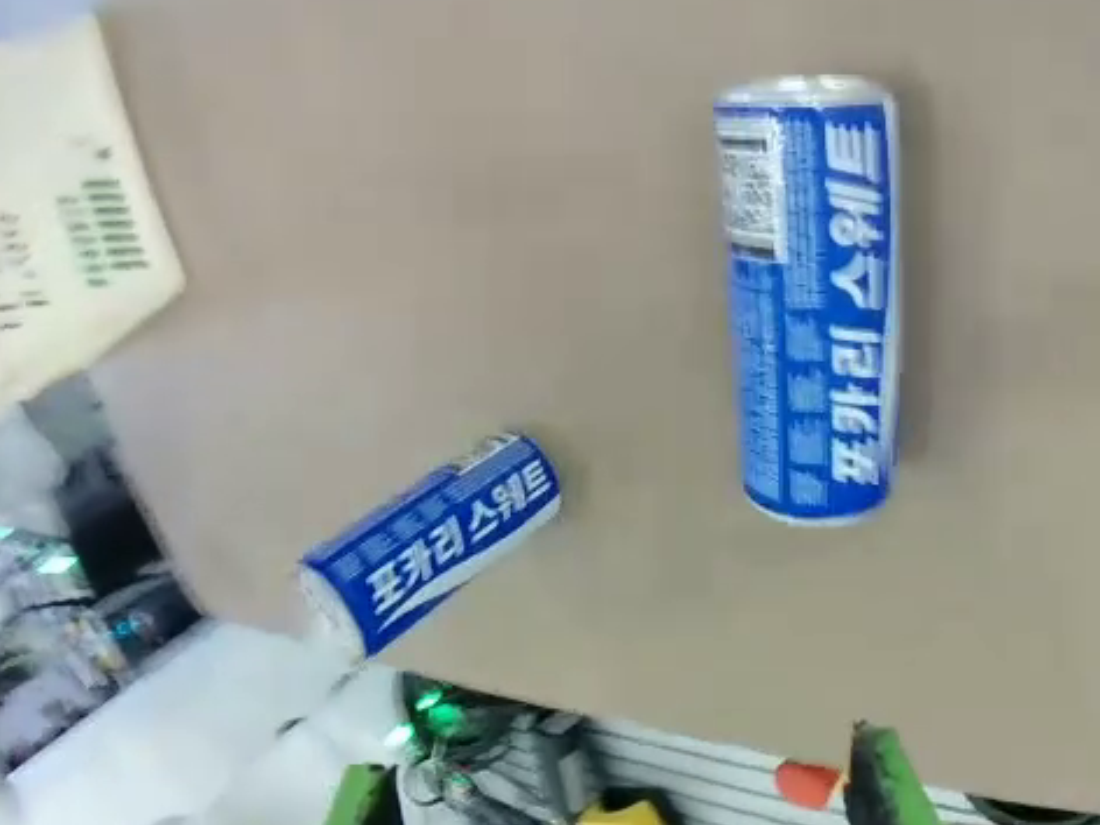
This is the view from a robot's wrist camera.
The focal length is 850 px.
Before I do anything, I need to know how wide the can at <807, 143> is. Reply in plain English.
Something like 0.050 meters.
